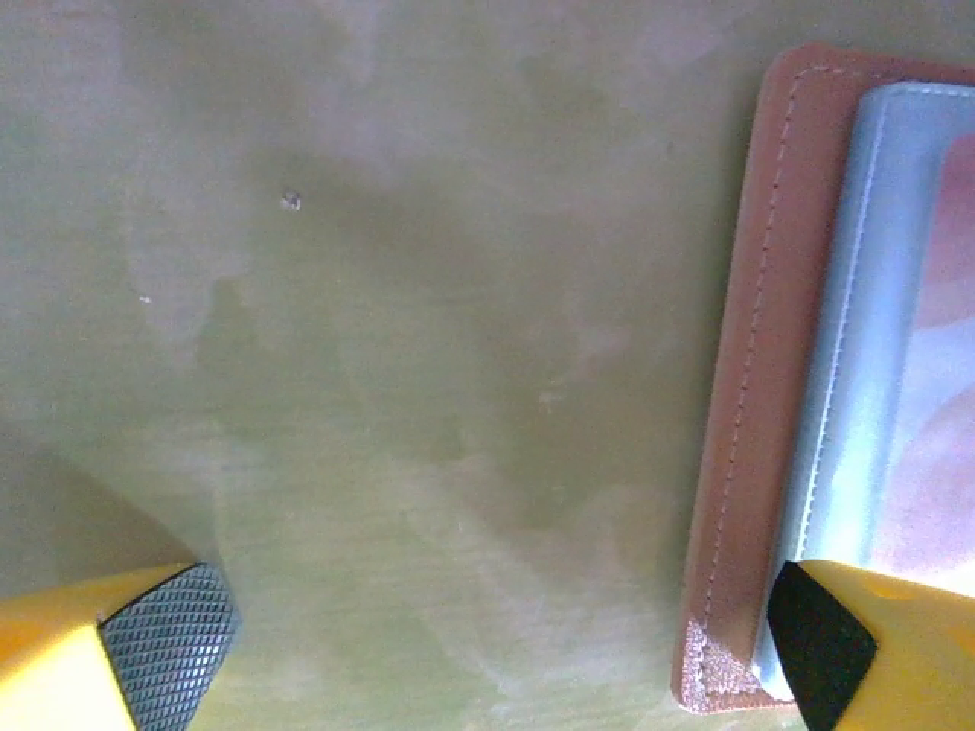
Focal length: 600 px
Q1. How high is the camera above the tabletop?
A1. 0.084 m.

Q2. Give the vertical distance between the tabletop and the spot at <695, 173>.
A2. 0.000 m.

